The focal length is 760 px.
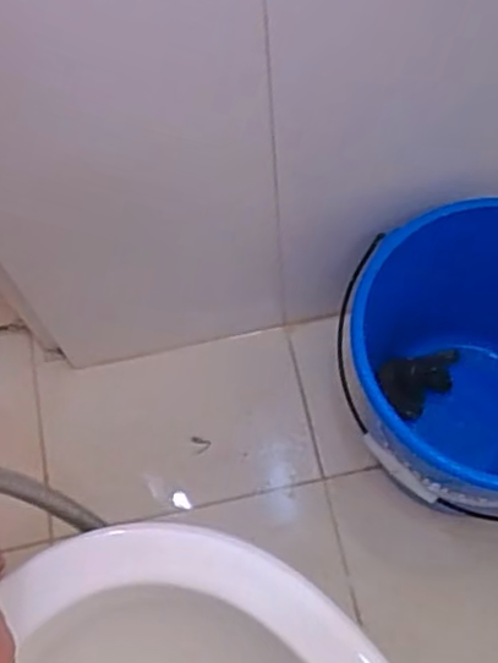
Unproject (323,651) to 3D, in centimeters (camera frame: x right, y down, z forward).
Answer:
(4.0, 17.2, 40.4)

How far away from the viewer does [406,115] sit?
665 millimetres

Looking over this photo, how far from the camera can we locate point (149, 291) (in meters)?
0.81

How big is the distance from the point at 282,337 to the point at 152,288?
164 millimetres

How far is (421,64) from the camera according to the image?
2.045 feet

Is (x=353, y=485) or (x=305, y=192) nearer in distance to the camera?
(x=305, y=192)

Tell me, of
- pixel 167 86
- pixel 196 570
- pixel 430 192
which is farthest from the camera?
pixel 430 192

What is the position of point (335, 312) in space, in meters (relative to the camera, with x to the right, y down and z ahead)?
(0.104, -0.023, 0.903)

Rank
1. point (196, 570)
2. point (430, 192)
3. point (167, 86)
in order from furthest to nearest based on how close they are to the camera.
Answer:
point (430, 192)
point (167, 86)
point (196, 570)

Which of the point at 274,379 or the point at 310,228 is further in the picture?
the point at 274,379

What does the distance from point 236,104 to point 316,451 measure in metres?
0.39

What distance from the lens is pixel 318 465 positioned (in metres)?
0.82

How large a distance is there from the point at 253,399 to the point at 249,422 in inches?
1.05

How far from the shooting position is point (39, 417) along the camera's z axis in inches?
34.40

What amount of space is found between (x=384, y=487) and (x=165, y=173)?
1.318 feet

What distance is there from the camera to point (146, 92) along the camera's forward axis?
23.27 inches

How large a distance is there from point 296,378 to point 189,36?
1.359 feet

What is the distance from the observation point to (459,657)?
762 mm

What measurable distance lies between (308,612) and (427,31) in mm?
445

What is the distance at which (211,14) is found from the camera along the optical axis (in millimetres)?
532

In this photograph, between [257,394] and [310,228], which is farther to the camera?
[257,394]

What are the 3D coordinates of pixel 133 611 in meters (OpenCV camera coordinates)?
(-0.069, 0.169, 0.459)

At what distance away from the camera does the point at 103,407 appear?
0.88m
